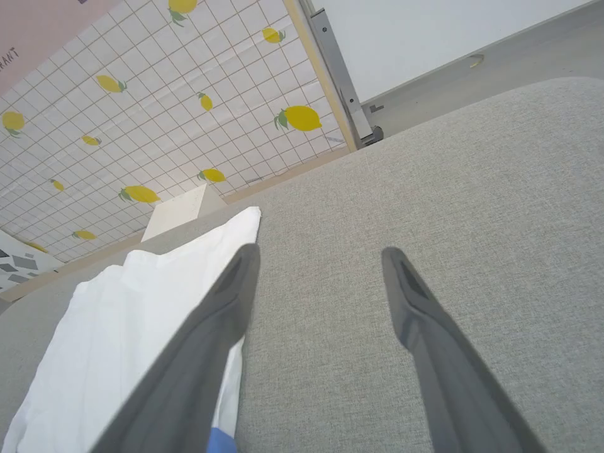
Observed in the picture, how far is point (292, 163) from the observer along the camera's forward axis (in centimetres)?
97.7

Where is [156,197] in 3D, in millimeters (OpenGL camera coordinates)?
(-493, 98, -1070)

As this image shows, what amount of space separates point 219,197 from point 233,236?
0.722 meters

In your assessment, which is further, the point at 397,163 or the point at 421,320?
the point at 397,163

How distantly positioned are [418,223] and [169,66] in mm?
759

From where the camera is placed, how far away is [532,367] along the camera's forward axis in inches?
6.52

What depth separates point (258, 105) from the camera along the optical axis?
83.5 centimetres

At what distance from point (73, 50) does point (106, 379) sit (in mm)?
782

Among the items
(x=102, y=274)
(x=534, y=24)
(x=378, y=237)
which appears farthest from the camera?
(x=534, y=24)

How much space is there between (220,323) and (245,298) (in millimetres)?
12

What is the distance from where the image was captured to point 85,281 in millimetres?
513

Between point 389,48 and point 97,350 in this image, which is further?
point 389,48

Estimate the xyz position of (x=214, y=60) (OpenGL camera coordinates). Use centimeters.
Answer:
(-21.0, 40.4, -75.1)

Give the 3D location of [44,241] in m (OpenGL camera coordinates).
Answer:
(-1.014, -0.059, -1.226)

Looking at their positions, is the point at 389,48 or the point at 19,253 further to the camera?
the point at 19,253

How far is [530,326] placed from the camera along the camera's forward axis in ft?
0.584

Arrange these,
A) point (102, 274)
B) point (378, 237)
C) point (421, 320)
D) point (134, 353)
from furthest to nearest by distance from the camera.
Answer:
point (102, 274) → point (134, 353) → point (378, 237) → point (421, 320)

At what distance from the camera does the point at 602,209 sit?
201 mm

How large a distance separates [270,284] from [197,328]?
0.226m

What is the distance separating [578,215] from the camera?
206 millimetres

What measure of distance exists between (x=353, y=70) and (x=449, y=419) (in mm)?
1040

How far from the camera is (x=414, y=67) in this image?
0.946m

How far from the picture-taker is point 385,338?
8.43 inches
